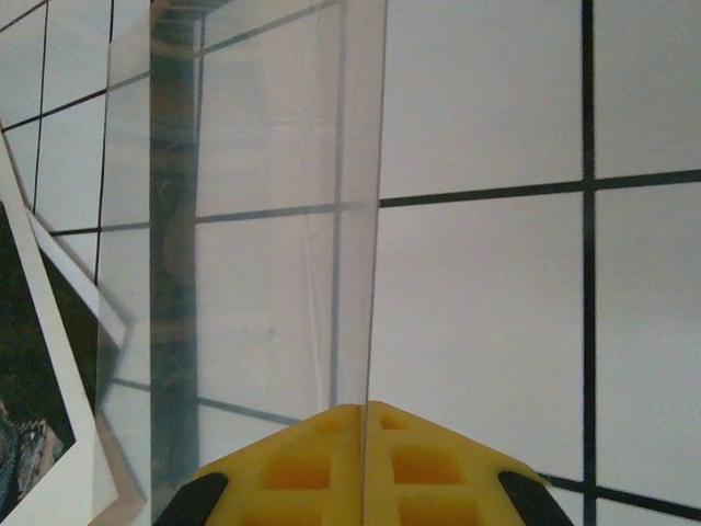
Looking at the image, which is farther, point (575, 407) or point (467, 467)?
point (575, 407)

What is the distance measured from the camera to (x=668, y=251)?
0.432 ft

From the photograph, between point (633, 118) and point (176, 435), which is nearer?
point (633, 118)

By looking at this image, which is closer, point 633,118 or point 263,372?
point 633,118

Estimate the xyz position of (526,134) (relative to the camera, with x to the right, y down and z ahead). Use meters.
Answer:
(0.064, -0.048, 0.155)

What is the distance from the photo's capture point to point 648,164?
136mm

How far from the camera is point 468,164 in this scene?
16.6cm

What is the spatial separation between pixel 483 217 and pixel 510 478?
0.115m

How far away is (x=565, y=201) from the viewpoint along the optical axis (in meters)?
0.147

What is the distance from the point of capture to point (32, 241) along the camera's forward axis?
344mm

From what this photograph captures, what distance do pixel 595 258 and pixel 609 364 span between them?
3.5cm

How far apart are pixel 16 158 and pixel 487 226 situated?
41.0cm

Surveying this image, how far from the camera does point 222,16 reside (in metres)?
0.241

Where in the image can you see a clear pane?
[275, 219]

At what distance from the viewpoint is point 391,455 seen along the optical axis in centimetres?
6.9

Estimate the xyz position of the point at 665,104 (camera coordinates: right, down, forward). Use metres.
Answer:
(0.099, -0.051, 0.134)

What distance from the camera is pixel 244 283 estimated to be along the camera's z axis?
22.2 centimetres

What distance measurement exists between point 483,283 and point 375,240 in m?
0.049
